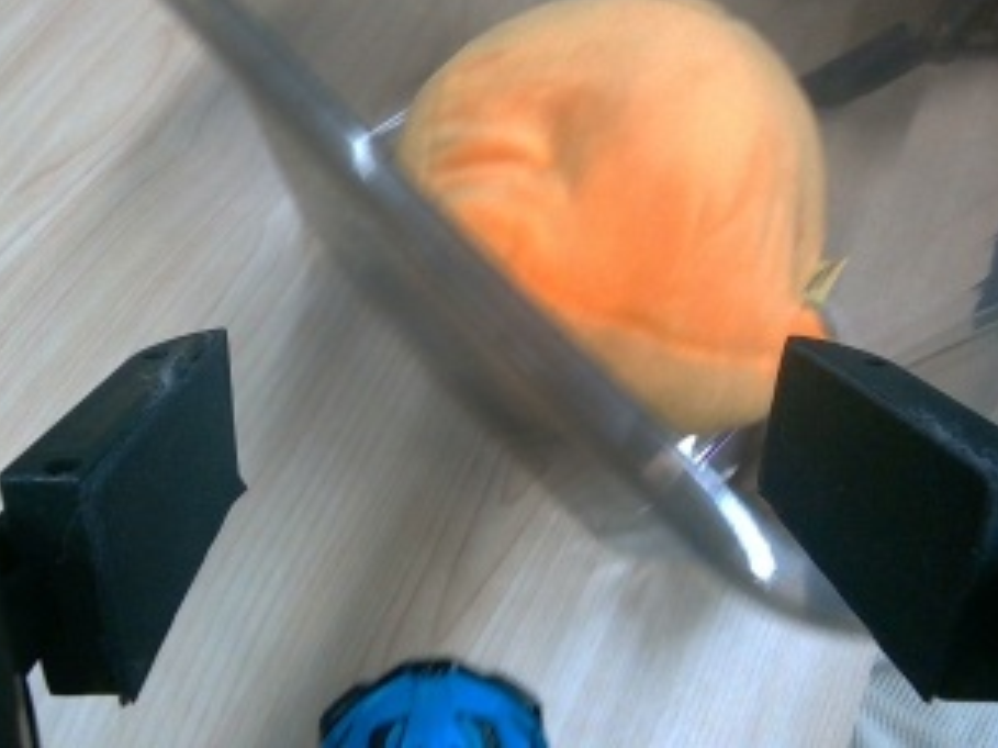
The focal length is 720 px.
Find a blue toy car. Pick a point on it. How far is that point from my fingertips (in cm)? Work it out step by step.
Where the fingertips would meet: at (495, 400), depth ≈ 11.4 cm
Blue toy car: at (433, 716), depth ≈ 20.2 cm
Ahead = object depth − fingertip depth = 20.2 − 11.4 = 8.8 cm
Right of the fingertips ≈ -1.0 cm
Down from the fingertips ≈ 9.6 cm
Straight-line distance = √(ahead² + right² + down²) = √(8.8² + (-1.0)² + 9.6²) = 13.1 cm
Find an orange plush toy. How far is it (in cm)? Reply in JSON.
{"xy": [627, 189], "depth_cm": 19.1}
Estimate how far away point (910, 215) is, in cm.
28.5
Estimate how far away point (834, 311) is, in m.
0.271
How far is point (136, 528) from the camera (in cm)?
7.6
